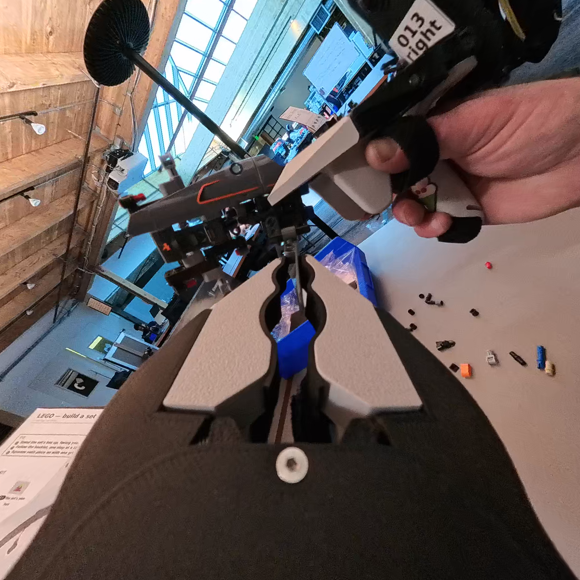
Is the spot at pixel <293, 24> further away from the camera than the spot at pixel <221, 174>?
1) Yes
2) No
1

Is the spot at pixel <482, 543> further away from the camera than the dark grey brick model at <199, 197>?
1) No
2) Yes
1

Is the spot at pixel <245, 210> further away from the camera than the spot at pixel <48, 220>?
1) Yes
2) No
2

